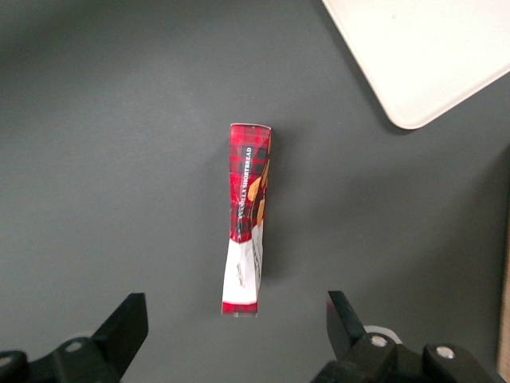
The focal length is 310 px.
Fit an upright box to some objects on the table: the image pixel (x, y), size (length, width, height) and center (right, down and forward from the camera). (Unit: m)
red shortbread packet: [249, 155], [0.207, 0.042, 0.113], [-0.009, 0.028, 0.372] m

